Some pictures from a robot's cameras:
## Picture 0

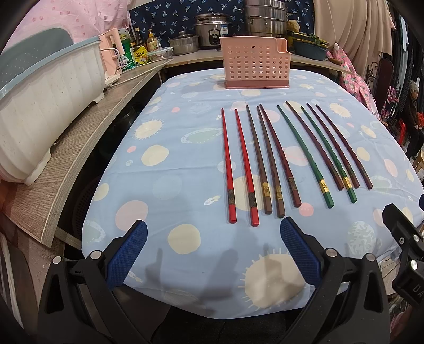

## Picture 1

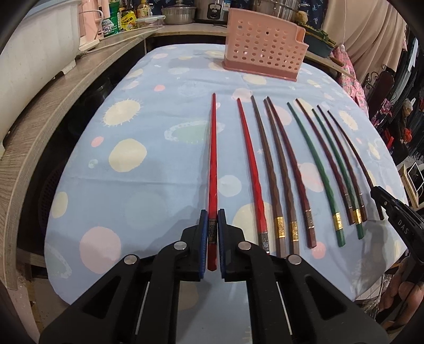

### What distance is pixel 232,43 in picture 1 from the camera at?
The camera's distance to pixel 232,43 in picture 1 comes out to 0.253 meters.

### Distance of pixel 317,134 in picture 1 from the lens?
In camera coordinates, pixel 317,134 in picture 1 has a depth of 0.213 meters.

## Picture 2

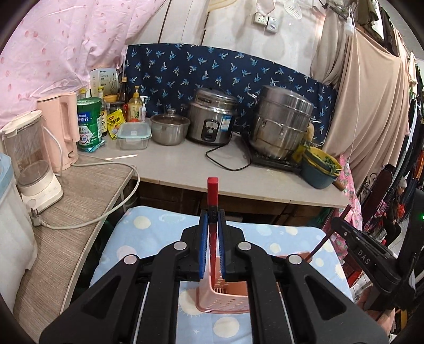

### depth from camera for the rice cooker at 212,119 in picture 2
The distance between the lens and the rice cooker at 212,119 in picture 2 is 0.709 meters.

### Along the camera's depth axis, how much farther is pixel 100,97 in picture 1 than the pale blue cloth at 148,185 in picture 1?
Subtracting the depth of the pale blue cloth at 148,185 in picture 1 from that of pixel 100,97 in picture 1 gives 0.225 meters.

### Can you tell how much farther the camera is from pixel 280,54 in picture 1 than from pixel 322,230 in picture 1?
The difference in camera distance, pixel 280,54 in picture 1 minus pixel 322,230 in picture 1, is 0.127 meters.

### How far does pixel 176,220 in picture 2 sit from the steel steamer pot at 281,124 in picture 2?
Going straight from the steel steamer pot at 281,124 in picture 2 to pixel 176,220 in picture 2 covers 0.550 meters.

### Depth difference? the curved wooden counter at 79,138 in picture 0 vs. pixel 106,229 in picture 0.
The extra depth of the curved wooden counter at 79,138 in picture 0 over pixel 106,229 in picture 0 is 0.047 meters.

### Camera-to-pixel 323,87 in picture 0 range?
The range from the camera to pixel 323,87 in picture 0 is 0.392 meters.

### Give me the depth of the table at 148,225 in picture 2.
The table at 148,225 in picture 2 lies at roughly 0.388 meters from the camera.

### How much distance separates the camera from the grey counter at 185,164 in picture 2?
The grey counter at 185,164 in picture 2 sits 0.615 meters from the camera.

